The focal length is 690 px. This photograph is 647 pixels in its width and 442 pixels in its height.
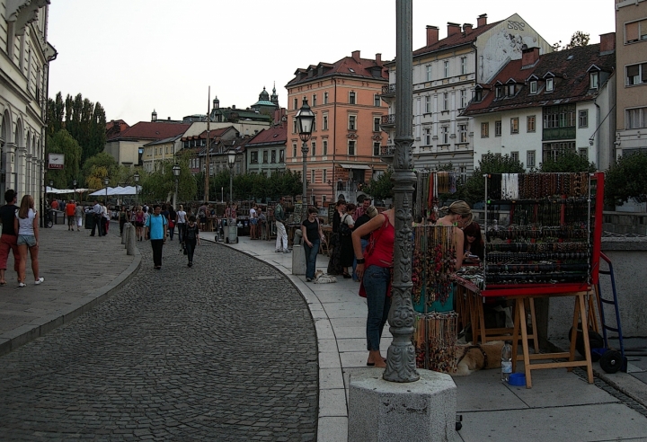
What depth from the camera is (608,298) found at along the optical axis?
827 cm

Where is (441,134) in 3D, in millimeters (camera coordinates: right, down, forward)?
(11129, -8167, 64688)

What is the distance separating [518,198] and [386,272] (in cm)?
151

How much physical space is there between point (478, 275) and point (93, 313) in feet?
23.3

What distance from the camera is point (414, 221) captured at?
8438 mm

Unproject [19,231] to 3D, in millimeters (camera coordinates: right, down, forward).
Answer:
(-5899, 200, 13320)

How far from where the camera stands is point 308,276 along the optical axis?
50.8 ft

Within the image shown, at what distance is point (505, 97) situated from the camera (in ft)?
189

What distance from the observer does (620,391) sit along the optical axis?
6.33 meters

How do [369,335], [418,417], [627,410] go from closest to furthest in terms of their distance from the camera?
[418,417], [627,410], [369,335]

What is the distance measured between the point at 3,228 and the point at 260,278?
5.94 m

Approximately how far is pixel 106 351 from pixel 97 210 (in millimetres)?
29116

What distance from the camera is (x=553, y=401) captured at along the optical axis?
20.0ft

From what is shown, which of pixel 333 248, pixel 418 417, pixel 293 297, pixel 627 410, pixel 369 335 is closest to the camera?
pixel 418 417

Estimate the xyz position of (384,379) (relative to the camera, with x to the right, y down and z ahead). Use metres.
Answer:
(0.42, 1.11, 4.81)

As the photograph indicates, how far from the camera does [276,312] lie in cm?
1165

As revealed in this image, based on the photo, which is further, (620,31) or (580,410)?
(620,31)

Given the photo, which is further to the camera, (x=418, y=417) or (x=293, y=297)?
(x=293, y=297)

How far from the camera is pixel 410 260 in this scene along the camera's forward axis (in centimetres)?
517

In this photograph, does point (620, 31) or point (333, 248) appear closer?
point (333, 248)

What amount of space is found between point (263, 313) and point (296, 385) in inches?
185

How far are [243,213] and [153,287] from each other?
26.1m

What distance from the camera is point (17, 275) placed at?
14398mm
